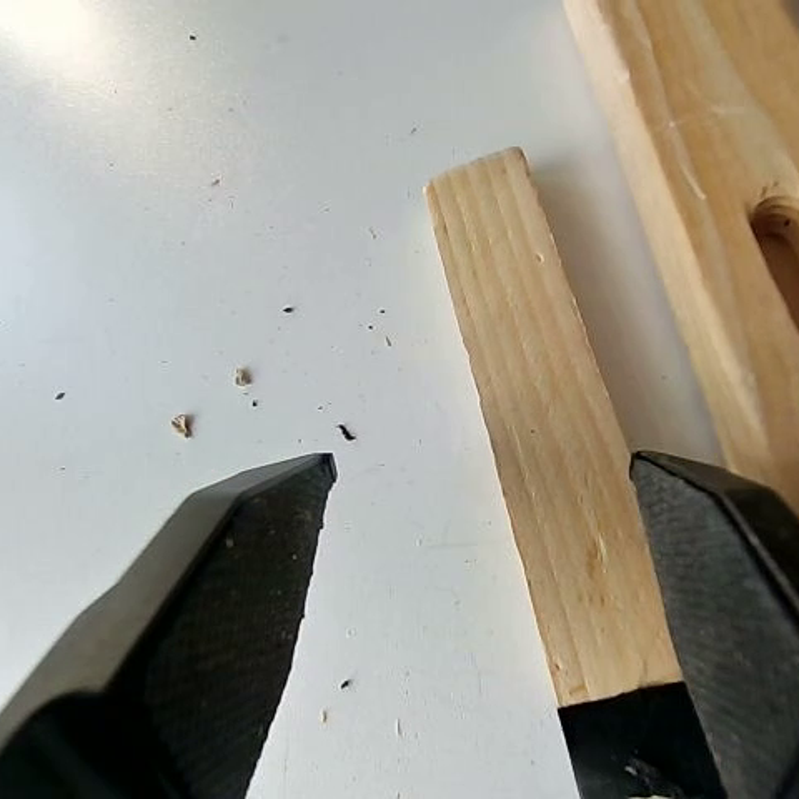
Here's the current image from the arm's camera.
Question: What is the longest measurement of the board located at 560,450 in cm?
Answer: Around 12.3 cm.

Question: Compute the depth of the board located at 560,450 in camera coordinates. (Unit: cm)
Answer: Around 10.7 cm.

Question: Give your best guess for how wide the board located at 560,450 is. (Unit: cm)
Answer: Around 2.6 cm.

